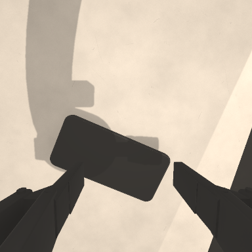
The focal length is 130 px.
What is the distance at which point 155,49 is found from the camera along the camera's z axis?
0.530 feet

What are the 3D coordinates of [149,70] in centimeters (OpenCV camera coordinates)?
(2.7, -6.7, 16.4)

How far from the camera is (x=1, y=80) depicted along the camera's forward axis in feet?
0.496

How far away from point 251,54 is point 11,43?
0.938 feet

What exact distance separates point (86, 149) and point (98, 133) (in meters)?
0.025

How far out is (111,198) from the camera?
17.9 centimetres

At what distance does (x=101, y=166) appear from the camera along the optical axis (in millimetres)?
164

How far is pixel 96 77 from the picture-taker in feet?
0.524

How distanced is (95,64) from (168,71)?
0.289 feet

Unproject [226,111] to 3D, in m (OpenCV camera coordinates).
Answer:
(0.126, -0.018, 0.177)

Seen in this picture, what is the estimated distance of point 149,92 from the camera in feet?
0.547

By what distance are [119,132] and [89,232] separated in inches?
5.74

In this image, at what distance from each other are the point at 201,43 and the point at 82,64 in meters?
0.144

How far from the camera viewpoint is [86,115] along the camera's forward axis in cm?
16.4

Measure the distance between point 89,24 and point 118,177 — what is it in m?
0.186

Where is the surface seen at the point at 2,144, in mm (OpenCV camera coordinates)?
(-157, 24, 160)

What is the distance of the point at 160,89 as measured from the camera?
167mm

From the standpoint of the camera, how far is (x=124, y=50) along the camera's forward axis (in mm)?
159
